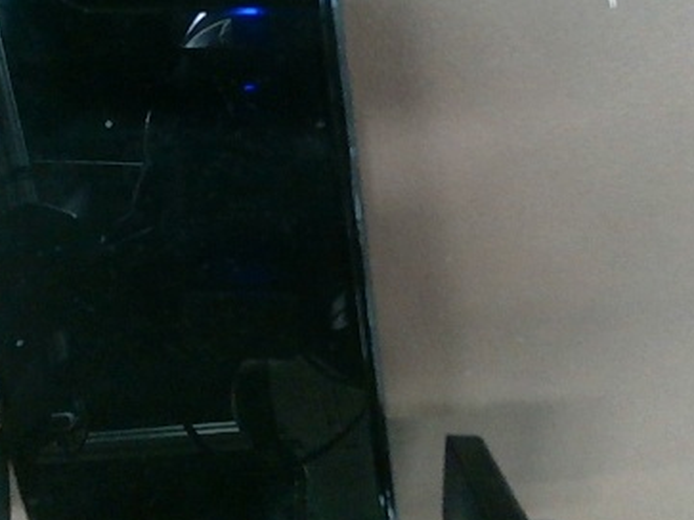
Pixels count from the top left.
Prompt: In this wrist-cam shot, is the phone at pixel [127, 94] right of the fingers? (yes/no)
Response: No.

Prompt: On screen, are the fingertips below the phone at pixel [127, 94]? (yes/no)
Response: Yes.

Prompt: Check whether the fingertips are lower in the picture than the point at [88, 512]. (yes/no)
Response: No.

